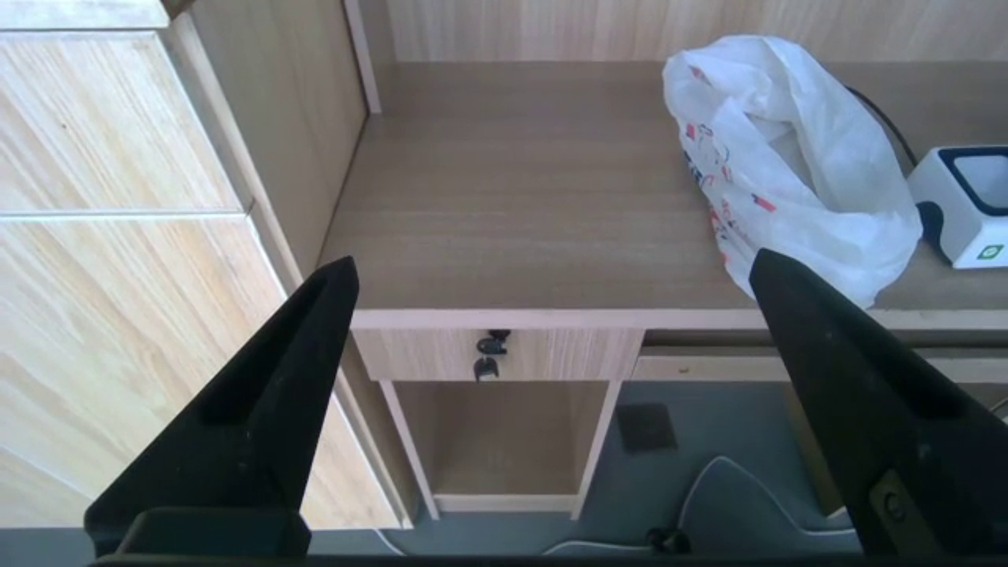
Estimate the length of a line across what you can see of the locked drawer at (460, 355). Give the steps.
Physical span ≈ 28.5 cm
Edge pixels: (363, 355), (637, 355)
Span in the image = 637 - 363 = 274 px
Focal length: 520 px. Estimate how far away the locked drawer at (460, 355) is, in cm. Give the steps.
Depth = focal length * physical span / span in the image = 520 * 28.5 / 274 = 54.1 cm
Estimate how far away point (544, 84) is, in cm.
70.3
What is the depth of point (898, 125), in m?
0.655
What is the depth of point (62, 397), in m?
0.576
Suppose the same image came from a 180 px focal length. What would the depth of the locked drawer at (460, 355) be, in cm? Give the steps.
Depth = focal length * physical span / span in the image = 180 * 28.5 / 274 = 18.7 cm
